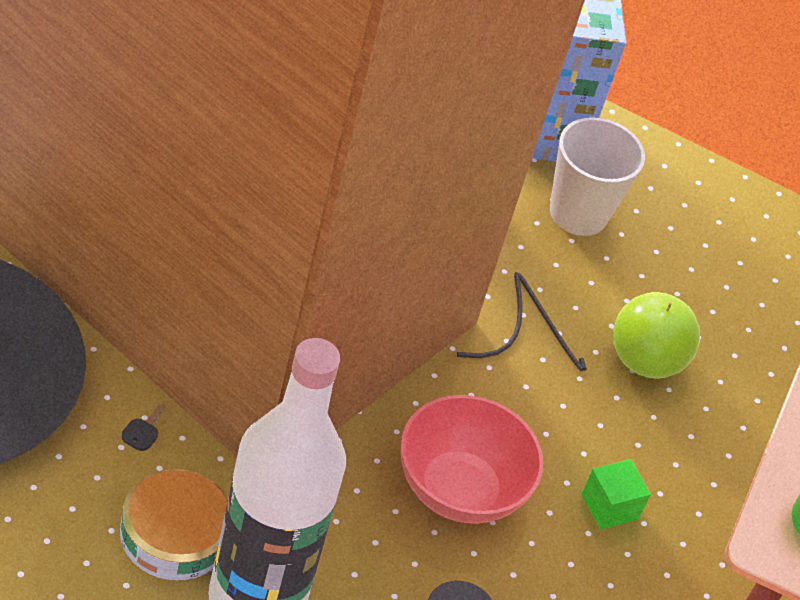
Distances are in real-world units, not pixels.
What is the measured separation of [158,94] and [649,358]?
51.3cm

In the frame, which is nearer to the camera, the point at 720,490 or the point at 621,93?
the point at 720,490

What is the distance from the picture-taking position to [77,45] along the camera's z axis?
61.44 inches

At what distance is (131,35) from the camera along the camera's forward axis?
4.938 ft

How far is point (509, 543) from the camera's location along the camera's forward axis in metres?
1.70

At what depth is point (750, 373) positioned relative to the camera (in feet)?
6.11

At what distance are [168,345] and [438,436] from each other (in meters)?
0.23

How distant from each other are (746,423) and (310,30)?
25.55 inches

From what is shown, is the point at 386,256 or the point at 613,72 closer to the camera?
the point at 386,256

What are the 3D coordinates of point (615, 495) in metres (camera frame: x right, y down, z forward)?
(0.174, 0.158, 1.704)

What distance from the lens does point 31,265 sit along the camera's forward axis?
5.843ft

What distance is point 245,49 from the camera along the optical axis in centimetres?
142.0

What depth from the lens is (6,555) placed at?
160.7cm

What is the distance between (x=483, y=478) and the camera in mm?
1731

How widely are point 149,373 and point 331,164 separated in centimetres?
38.5

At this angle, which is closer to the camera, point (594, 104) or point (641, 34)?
point (594, 104)

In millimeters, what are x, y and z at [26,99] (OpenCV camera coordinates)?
(-292, -156, 1650)
